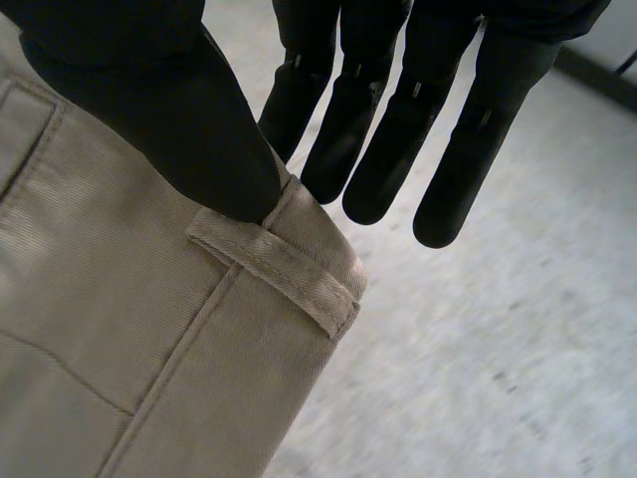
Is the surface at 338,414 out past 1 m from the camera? no
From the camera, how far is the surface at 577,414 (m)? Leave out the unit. 0.57
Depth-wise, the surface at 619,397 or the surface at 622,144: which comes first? surface at 619,397
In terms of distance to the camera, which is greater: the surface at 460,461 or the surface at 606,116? surface at 606,116
